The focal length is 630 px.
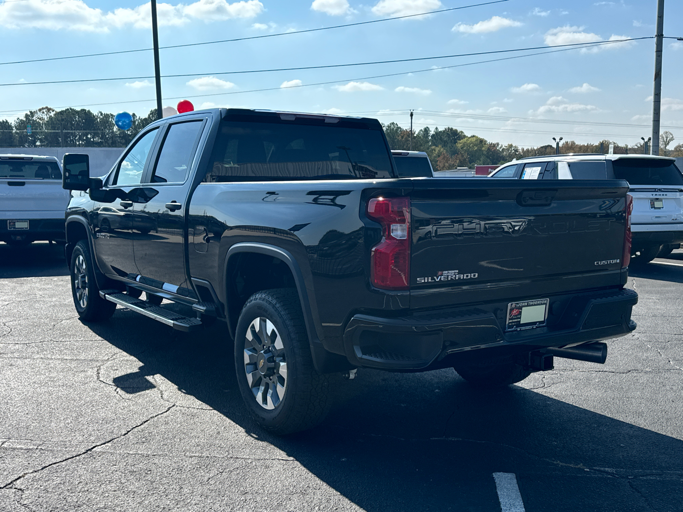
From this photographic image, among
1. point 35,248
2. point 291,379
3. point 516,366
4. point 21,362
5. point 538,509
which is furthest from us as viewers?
point 35,248

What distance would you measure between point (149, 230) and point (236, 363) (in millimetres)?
1686

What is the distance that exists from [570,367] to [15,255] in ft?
41.0

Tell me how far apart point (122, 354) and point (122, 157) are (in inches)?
76.7

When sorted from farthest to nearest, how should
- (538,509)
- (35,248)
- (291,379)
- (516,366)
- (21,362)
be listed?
(35,248), (21,362), (516,366), (291,379), (538,509)

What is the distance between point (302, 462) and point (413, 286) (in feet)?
4.17

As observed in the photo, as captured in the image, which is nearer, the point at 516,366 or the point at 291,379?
the point at 291,379

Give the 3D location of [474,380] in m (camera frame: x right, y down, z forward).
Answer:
(1.05, 0.98, 4.98)

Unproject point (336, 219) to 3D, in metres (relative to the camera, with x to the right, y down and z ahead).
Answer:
(-0.03, -0.19, 3.40)

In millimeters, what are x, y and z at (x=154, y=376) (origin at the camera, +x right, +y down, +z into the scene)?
(-1559, 1007, 5285)

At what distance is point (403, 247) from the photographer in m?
3.19

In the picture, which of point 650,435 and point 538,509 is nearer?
point 538,509

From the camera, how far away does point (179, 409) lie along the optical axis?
14.7 feet

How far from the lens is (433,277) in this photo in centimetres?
327

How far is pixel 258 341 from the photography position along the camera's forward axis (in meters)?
4.14

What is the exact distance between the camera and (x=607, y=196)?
12.9 ft

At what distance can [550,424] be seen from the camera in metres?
4.23

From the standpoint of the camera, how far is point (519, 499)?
3.17 m

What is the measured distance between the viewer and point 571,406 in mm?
4594

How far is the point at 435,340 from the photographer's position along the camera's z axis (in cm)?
320

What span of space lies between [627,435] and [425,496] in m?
1.60

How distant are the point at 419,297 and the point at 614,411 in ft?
7.06

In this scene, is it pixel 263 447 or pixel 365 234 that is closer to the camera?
pixel 365 234
